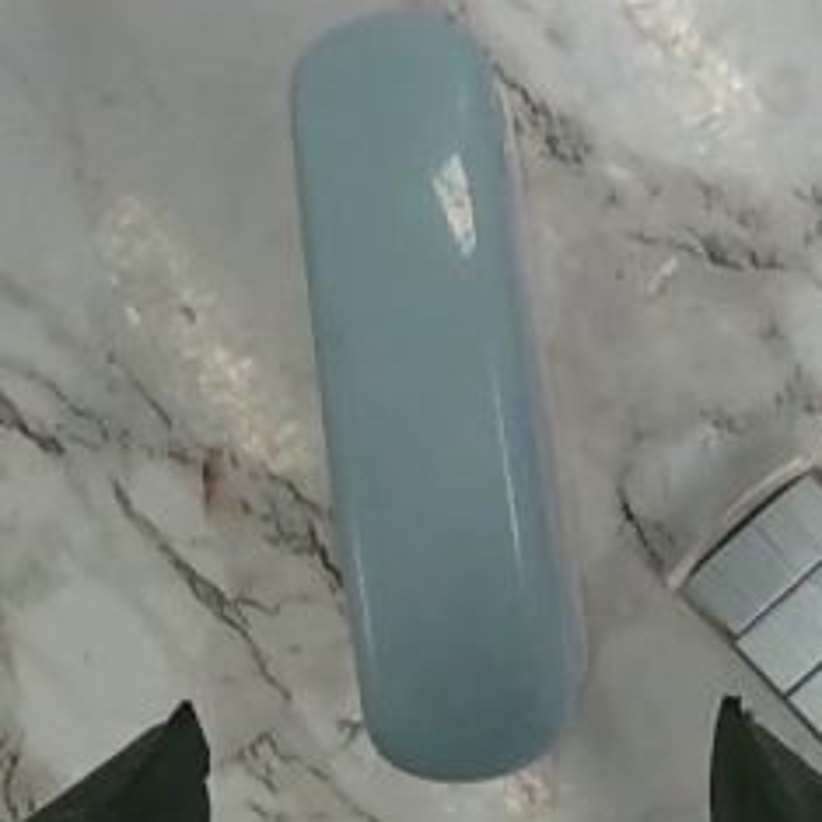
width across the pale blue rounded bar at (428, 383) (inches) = 1.1
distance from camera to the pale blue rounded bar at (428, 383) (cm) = 17.9
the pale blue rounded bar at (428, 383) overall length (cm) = 10.2
